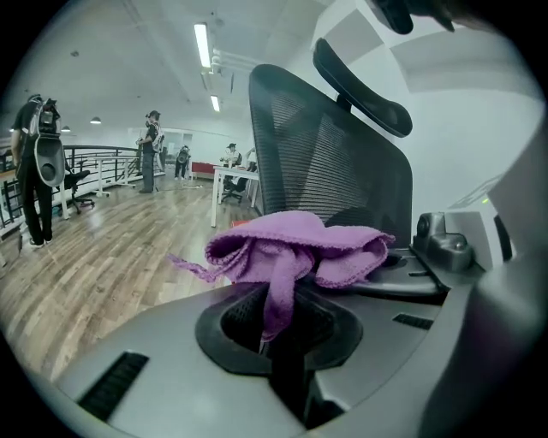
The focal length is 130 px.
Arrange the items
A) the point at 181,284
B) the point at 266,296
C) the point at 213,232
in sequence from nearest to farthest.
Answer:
the point at 266,296 < the point at 181,284 < the point at 213,232

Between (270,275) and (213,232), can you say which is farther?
(213,232)

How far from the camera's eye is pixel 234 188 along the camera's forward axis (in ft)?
9.723

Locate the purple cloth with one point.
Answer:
(291, 249)

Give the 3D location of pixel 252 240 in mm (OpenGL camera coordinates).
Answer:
(-17, -16, -94)

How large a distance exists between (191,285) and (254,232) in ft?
3.354

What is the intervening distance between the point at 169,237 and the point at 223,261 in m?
1.591

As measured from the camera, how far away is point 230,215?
2.136 meters

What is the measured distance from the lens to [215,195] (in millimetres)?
1484

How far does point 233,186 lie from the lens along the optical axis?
2952 mm

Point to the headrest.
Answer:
[360,81]

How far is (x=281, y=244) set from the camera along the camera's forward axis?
0.306ft

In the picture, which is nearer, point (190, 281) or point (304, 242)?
point (304, 242)

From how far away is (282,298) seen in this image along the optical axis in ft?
0.267

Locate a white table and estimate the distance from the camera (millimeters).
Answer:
(241, 174), 1519 millimeters

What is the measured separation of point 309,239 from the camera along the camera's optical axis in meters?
0.091

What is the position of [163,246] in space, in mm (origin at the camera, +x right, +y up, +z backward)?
(-1109, -278, -1043)

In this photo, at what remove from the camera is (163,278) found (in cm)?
73.9

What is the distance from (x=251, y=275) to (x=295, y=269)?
35 millimetres
